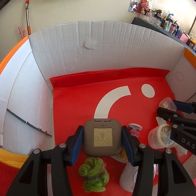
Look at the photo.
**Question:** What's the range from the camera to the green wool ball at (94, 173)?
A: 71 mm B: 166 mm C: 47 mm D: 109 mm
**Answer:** A

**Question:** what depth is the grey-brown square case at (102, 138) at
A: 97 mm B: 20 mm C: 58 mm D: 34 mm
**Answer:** A

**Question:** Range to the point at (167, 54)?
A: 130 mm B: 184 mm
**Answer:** A

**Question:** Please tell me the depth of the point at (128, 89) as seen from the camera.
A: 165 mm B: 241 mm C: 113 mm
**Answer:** A

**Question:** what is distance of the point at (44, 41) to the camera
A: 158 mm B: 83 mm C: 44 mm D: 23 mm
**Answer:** B

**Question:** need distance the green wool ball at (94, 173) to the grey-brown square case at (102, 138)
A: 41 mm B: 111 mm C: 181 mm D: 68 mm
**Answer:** A

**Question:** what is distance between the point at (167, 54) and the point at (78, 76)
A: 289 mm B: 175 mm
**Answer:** B

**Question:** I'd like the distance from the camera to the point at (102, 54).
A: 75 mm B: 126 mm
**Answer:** B

